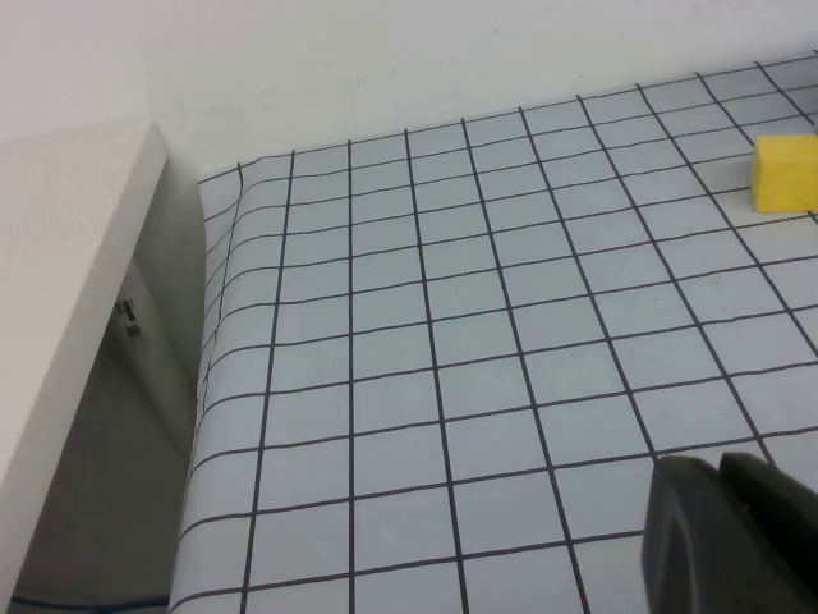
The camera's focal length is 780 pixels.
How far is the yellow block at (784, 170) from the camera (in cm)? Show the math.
Real size ≈ 4.9 cm
Edges: (784, 136), (784, 211)
Apparent size = 211 - 136 = 75 px
Distance from the camera = focal length × real size / apparent size = 780 × 4.9 / 75 = 51.0 cm
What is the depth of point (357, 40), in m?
0.643
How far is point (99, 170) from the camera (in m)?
0.608
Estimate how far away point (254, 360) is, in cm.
48.5
